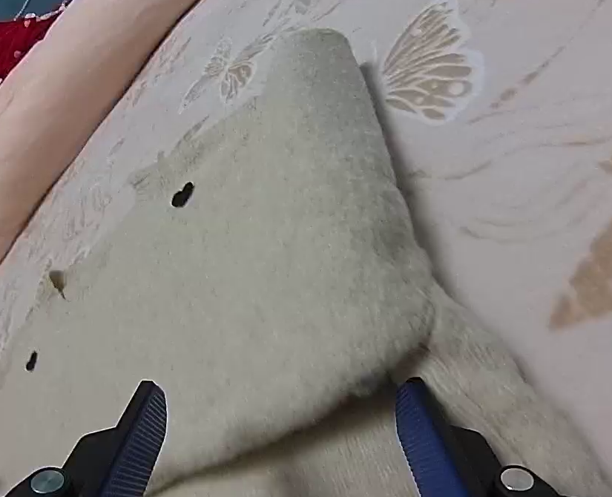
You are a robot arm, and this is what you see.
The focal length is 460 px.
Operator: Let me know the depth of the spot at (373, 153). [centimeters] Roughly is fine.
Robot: 18 cm.
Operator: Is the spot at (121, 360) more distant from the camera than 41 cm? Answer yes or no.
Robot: No.
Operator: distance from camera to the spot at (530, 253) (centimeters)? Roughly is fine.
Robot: 14 cm.
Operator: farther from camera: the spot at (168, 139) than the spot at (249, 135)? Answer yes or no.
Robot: Yes.
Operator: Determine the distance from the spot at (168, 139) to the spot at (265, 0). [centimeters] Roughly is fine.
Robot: 19 cm.
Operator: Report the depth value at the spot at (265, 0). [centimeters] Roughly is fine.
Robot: 44 cm.
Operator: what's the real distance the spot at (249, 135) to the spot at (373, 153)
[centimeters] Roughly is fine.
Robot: 10 cm.
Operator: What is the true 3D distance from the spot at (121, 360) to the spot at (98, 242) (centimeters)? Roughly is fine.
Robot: 18 cm.
